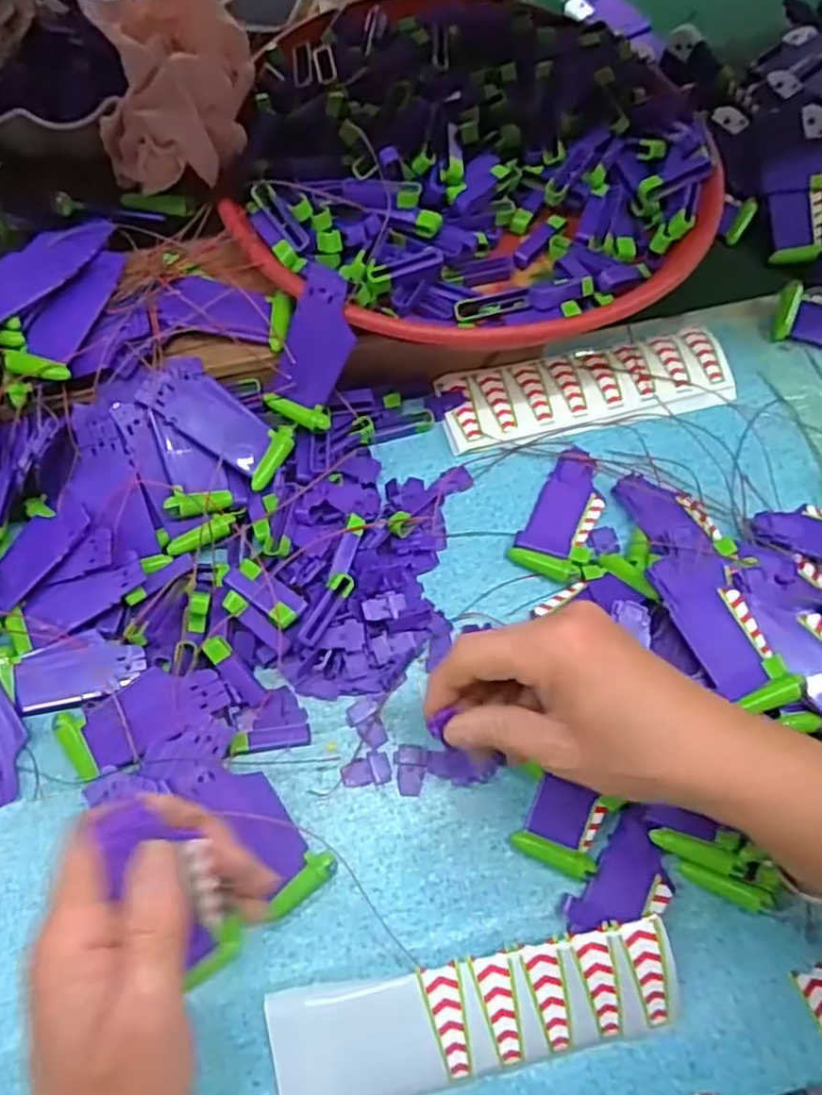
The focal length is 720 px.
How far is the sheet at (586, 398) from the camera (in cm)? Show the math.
Endpoints: (444, 421), (727, 362)
Physical size ≈ 19.3 cm
Apparent size = √((727 − 444)² + (421 − 362)²) = 289 px
Distance = focal length × physical size ÷ apparent size = 720 × 19.3 ÷ 289 = 48.1 cm
